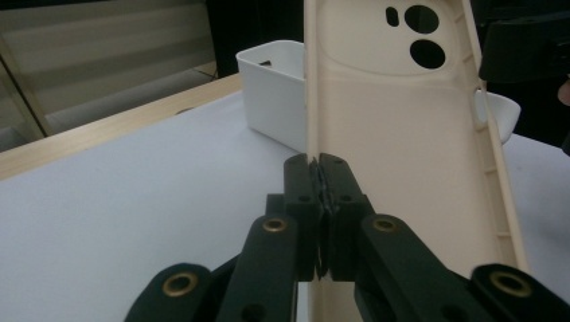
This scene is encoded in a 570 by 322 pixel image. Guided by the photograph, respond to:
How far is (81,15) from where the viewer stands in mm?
1168

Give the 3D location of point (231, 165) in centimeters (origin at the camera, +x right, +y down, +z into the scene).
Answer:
(-5.9, 0.5, 32.3)

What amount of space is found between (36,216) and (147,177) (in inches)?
3.75

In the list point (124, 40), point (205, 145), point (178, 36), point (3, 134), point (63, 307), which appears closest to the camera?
point (63, 307)

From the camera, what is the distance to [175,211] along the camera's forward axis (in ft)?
0.881

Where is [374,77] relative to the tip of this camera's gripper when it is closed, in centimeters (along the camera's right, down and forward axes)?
(3.1, -4.6, 2.1)

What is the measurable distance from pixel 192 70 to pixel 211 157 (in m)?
1.534

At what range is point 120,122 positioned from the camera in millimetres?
424

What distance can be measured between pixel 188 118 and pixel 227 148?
0.091 metres

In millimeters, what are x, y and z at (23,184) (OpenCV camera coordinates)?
(-260, 23, 288)

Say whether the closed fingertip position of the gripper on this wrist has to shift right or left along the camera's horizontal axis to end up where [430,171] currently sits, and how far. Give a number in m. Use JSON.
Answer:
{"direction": "right", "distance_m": 0.048}

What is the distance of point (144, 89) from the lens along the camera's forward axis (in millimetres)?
1533

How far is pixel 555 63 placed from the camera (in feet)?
0.370

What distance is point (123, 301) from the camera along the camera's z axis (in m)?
0.202

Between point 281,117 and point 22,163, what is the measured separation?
315 millimetres

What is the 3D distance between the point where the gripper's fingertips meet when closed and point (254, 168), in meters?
0.212

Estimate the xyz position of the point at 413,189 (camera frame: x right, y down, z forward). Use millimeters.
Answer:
(49, 11, 112)

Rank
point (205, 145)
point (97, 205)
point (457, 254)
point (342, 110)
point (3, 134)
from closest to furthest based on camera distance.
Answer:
point (457, 254), point (342, 110), point (97, 205), point (205, 145), point (3, 134)

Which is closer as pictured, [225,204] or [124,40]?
[225,204]

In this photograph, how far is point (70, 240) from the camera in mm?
240

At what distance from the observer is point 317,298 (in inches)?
3.47

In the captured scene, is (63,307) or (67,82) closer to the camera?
(63,307)

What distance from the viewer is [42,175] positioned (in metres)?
0.299

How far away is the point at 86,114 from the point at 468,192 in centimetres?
161.7

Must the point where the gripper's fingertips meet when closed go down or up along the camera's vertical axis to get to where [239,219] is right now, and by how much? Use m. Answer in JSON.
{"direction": "down", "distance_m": 0.045}

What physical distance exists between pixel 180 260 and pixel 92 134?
27.3cm

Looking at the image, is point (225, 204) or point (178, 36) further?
point (178, 36)
